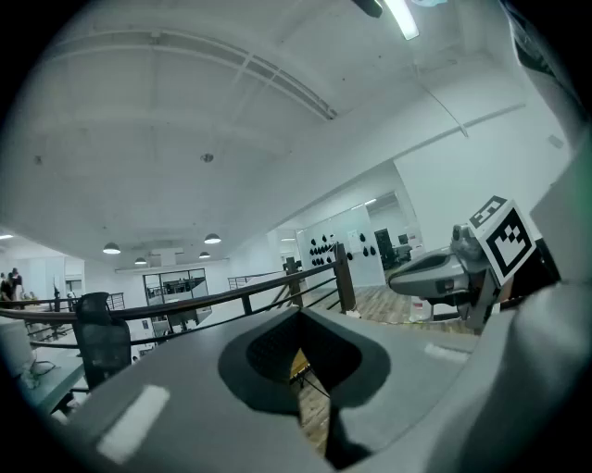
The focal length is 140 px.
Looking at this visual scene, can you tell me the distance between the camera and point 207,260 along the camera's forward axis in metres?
5.636

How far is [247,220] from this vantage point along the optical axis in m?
4.321

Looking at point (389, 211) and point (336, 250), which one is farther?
point (389, 211)

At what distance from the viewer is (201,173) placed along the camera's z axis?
270.6 centimetres

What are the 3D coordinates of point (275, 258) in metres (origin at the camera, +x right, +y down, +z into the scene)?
(-0.625, 0.682, 4.210)

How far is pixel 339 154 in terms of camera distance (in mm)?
2041

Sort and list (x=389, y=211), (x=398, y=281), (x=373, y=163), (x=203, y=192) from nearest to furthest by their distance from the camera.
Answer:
(x=398, y=281)
(x=373, y=163)
(x=203, y=192)
(x=389, y=211)

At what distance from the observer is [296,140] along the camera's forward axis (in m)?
2.709

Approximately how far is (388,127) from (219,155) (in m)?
3.062

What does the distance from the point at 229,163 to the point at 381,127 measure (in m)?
2.988

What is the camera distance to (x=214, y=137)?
81.26 inches

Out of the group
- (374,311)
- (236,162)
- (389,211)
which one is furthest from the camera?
(389,211)

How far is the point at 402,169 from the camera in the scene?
1482 millimetres

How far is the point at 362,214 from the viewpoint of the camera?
378.0cm

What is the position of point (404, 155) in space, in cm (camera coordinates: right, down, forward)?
(145.2, -109.4, 144.0)

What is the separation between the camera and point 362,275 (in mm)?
3753

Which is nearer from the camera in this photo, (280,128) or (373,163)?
(373,163)

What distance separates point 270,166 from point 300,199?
1415 mm

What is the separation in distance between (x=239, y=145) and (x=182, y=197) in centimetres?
213.9

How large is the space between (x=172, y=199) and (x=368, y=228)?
213.92 inches

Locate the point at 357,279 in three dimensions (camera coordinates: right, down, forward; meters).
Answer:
(1.825, 1.276, 3.865)

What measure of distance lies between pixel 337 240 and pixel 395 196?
2219mm

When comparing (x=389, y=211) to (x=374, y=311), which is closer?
(x=374, y=311)
